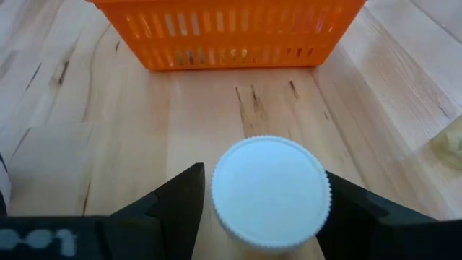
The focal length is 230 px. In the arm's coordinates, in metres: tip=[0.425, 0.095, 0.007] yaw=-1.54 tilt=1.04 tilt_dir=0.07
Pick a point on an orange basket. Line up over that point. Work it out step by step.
Orange basket: pixel (183, 35)
Spot straight below the gripper: (254, 182)
Offset right in the picture ~ -0.037 m
Offset up in the picture ~ 0.075 m
Picture right, in the arm's axes = (cos(yaw), sin(yaw)) = (cos(-1.54), sin(-1.54)) = (0.031, -1.000)
Picture up, in the arm's axes = (-sin(yaw), cos(yaw)) = (1.000, 0.031)
Move = offset right * picture right + offset up * picture up = -0.037 * (0.031, -1.000) + 0.075 * (1.000, 0.031) = (0.074, 0.039) m
Target = tip + move = (0.425, 0.095) + (0.074, 0.039) = (0.499, 0.134) m
Length of the move = sqrt(0.074**2 + 0.039**2) = 0.084 m
Lined up to begin with (within 0.02 m)? 0.084 >= 0.02, so no
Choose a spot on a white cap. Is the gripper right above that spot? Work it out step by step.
White cap: pixel (271, 187)
Spot straight below the gripper: (254, 182)
Offset right in the picture ~ 0.002 m
Offset up in the picture ~ -0.032 m
Picture right, in the arm's axes = (cos(yaw), sin(yaw)) = (cos(-1.54), sin(-1.54)) = (0.031, -1.000)
Picture up, in the arm's axes = (-sin(yaw), cos(yaw)) = (1.000, 0.031)
Move = offset right * picture right + offset up * picture up = 0.002 * (0.031, -1.000) + (-0.032) * (1.000, 0.031) = (-0.032, -0.003) m
Target = tip + move = (0.425, 0.095) + (-0.032, -0.003) = (0.393, 0.092) m
Length of the move = sqrt((-0.032)**2 + (-0.003)**2) = 0.032 m
Lined up (within 0.02 m)? 0.032 >= 0.02, so no
